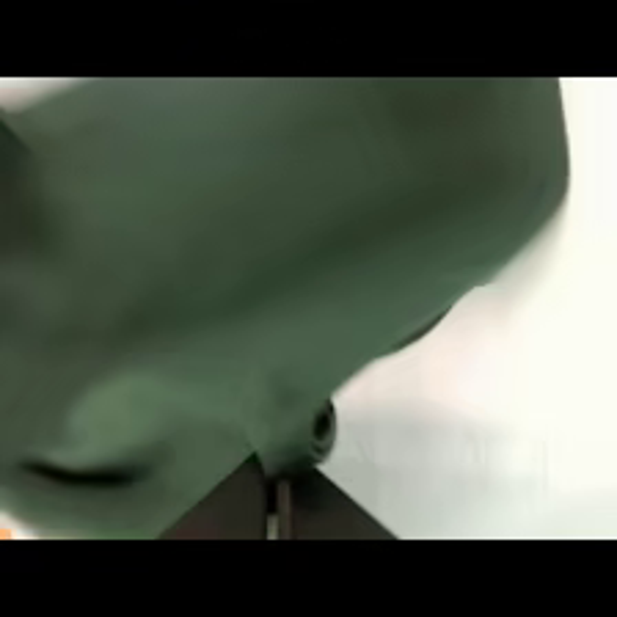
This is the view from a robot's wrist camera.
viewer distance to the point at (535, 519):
343 mm.
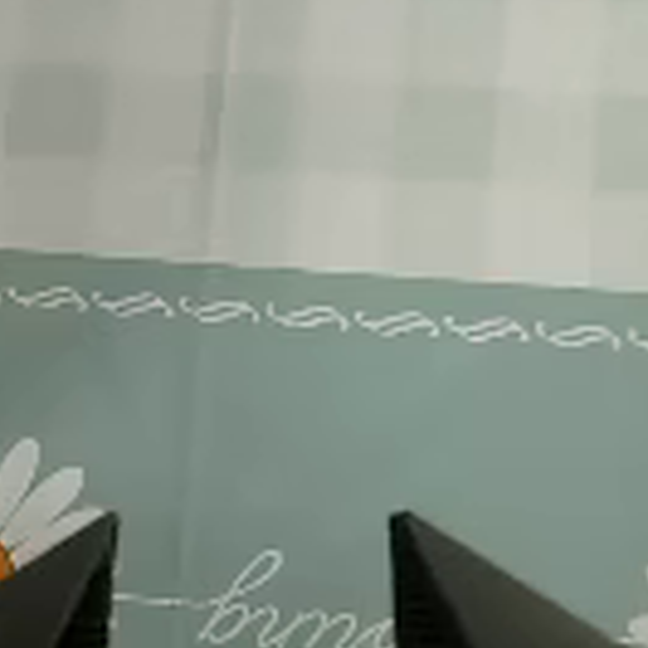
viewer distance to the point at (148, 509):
442 mm.
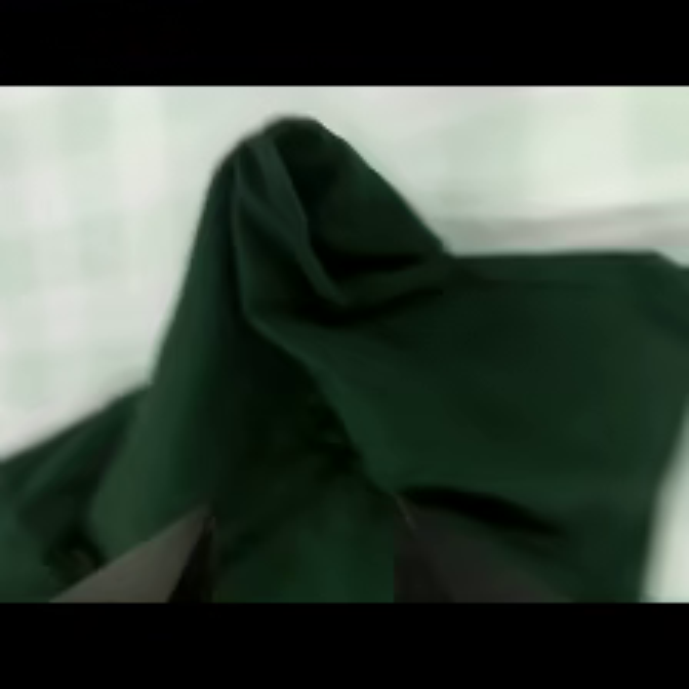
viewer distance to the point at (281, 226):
346 mm.
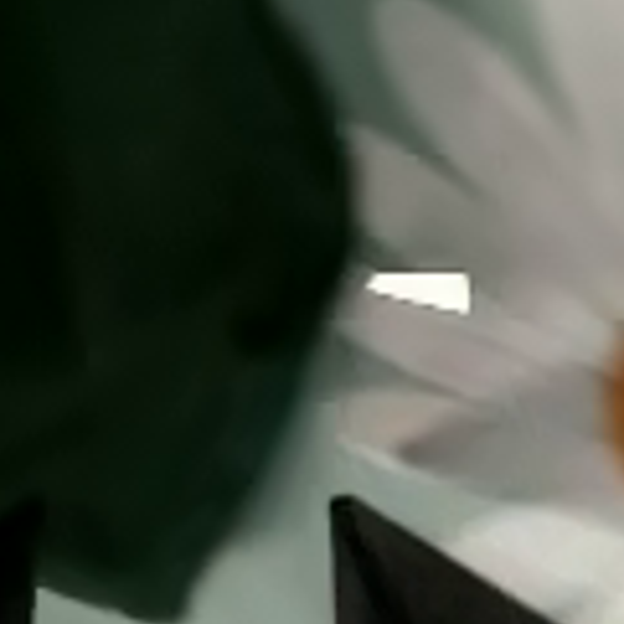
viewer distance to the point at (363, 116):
151 mm.
